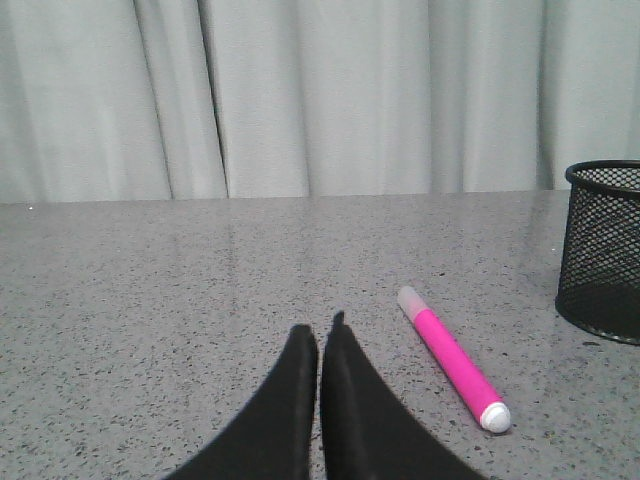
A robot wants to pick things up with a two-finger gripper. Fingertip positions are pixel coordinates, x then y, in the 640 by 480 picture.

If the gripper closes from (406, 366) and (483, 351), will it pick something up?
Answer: Yes

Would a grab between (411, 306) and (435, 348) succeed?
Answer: No

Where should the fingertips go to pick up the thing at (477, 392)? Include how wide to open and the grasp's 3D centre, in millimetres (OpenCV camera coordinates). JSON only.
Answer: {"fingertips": [[412, 356], [469, 348]], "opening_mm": 36, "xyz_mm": [72, 79, 296]}

